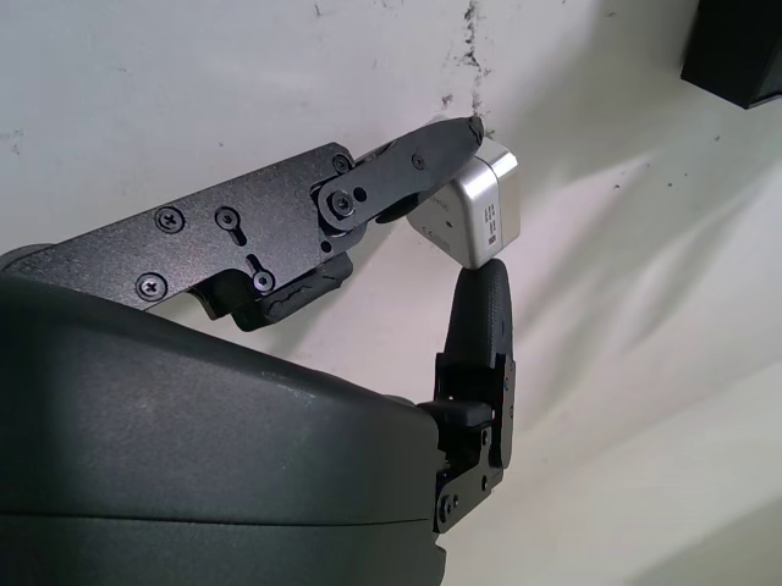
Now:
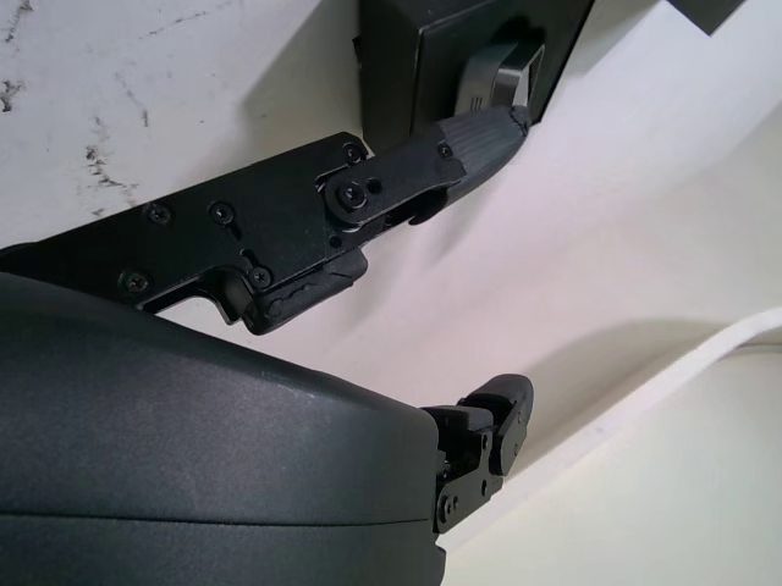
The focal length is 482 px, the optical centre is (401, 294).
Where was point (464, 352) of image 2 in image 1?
[641, 482]
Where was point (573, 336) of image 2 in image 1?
out of view
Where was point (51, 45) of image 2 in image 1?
out of view
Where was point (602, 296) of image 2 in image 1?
out of view
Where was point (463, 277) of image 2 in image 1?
[679, 352]
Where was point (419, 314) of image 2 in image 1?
[623, 393]
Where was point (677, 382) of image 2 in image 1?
out of view
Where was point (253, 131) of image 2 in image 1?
[596, 31]
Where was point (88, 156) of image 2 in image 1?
[467, 12]
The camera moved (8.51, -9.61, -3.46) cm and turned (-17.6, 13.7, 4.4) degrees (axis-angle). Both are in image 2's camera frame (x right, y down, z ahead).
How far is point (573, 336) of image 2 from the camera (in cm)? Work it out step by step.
Same point in image 1: out of view, so can't triangulate
Depth by eye ≈ 103.1 cm
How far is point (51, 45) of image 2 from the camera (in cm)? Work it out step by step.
Same point in image 1: out of view, so can't triangulate
Depth by eye ≈ 13.0 cm
